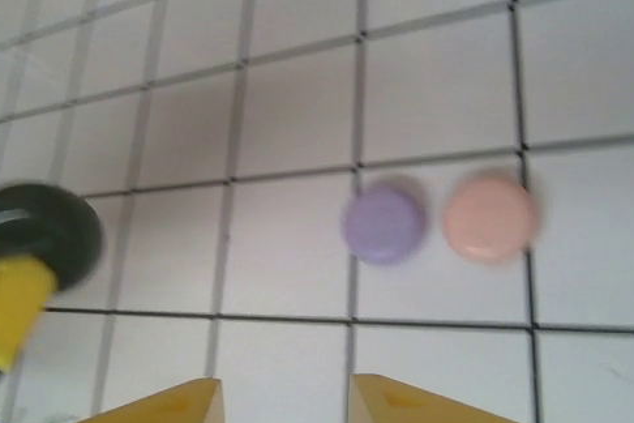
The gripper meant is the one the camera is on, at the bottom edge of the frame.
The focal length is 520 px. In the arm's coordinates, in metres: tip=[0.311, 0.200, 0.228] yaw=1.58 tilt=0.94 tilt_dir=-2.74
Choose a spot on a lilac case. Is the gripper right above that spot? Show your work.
Lilac case: pixel (385, 222)
Where the gripper would land: (475, 409)
Offset right in the image ≈ -0.032 m
Offset up in the image ≈ 0.102 m
Image right, in the arm's axes = (cos(yaw), sin(yaw)) = (cos(1.58), sin(1.58)) = (-0.009, 1.000)
Image up, in the arm's axes = (-sin(yaw), cos(yaw)) = (-1.000, -0.009)
Move = offset right · image right + offset up · image up = -0.032 · (-0.009, 1.000) + 0.102 · (-1.000, -0.009) = (-0.102, -0.033) m
New position = tip + move = (0.311, 0.200) + (-0.102, -0.033) = (0.209, 0.167) m
Distance to move = √((-0.102)² + (-0.033)²) = 0.107 m
Lined up (within 0.02 m)? 0.107 ≥ 0.02, so no
